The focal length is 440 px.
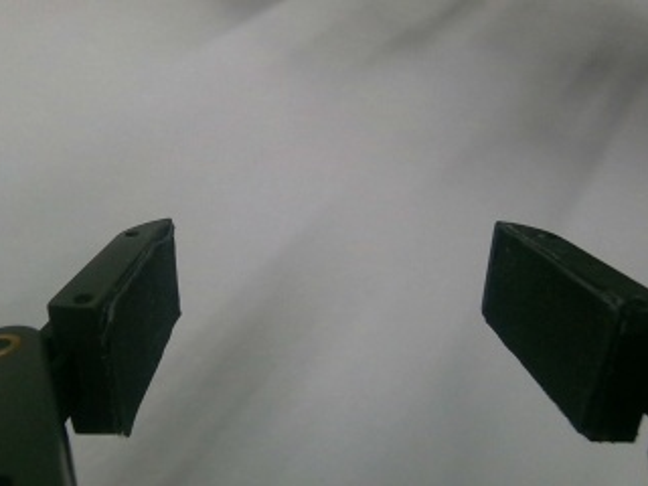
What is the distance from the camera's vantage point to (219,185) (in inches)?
7.04

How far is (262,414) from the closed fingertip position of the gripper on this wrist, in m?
0.064

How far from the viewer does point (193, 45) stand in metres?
0.214

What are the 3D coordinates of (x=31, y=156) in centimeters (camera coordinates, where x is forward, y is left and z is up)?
(16.3, 11.5, 3.4)

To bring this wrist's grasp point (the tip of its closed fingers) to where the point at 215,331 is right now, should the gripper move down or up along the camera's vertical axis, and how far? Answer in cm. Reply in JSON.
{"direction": "down", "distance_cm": 2.9}

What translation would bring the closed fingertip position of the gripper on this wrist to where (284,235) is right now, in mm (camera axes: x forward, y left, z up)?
(63, 16, 5)

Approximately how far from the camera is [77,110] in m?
0.179

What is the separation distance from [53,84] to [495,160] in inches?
8.26

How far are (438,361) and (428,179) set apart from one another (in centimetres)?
8.5

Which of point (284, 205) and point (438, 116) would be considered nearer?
point (284, 205)

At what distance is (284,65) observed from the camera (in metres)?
0.223

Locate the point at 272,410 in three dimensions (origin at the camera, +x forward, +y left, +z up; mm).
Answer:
(143, 17, -55)

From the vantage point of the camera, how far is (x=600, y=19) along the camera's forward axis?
1.034 ft

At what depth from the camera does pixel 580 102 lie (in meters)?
0.268

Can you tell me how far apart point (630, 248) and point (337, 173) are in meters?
0.145

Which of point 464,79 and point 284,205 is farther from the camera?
point 464,79

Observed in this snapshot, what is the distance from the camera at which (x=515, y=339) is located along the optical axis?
3.75 inches

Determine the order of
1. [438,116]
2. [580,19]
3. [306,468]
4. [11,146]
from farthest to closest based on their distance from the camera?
[580,19] > [438,116] > [11,146] > [306,468]

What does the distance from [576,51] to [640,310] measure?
0.281 meters

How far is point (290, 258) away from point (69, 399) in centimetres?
11.2

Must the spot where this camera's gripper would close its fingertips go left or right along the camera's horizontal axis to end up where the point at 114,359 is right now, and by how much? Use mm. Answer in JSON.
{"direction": "left", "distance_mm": 33}

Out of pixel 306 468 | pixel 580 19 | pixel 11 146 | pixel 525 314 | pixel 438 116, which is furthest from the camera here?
pixel 580 19

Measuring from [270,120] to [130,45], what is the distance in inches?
3.09

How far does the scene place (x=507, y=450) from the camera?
0.157 meters

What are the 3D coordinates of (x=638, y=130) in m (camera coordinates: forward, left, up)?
(0.266, -0.180, 0.065)

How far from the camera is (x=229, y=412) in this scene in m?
0.139

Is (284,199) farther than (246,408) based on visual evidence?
Yes
